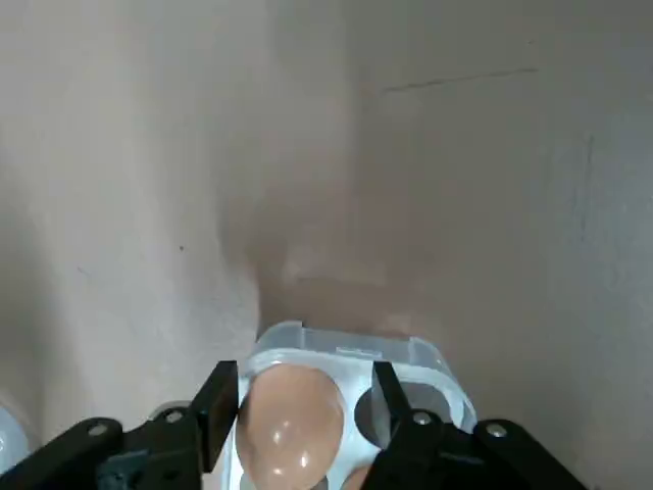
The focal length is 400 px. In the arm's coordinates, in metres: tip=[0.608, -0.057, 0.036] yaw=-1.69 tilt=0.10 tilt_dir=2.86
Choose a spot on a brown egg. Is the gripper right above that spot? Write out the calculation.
Brown egg: at (292, 413)
Where the gripper would land: (307, 379)
Error right in the image: about -0.004 m
Error up in the image: about 0.000 m
Image right, in the arm's axes = (cos(yaw), sin(yaw)) = (cos(-1.69), sin(-1.69)) = (-0.119, -0.993)
Image up, in the arm's axes = (-sin(yaw), cos(yaw)) = (0.993, -0.119)
Move = error right * image right + error up * image up = -0.004 * (-0.119, -0.993) + 0.000 * (0.993, -0.119) = (0.000, 0.004) m
New position = tip + move = (0.608, -0.057) + (0.000, 0.004) = (0.608, -0.053) m
Distance to move = sqrt(0.000^2 + 0.004^2) = 0.004 m
Lined up (within 0.02 m)? 0.004 < 0.02, so yes
